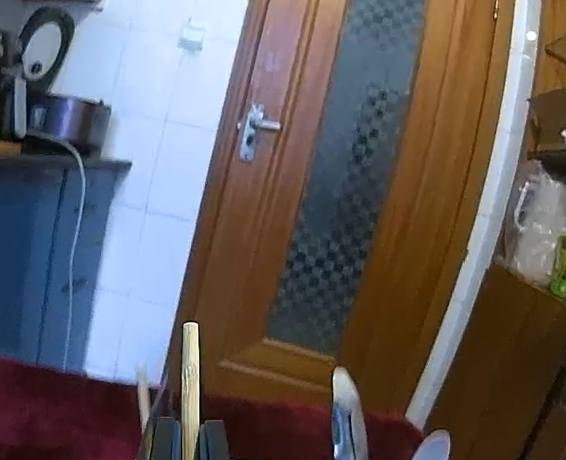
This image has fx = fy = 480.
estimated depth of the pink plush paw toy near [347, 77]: No pink plush paw toy in this image.
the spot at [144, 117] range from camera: 1.48 metres.
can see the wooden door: Yes.
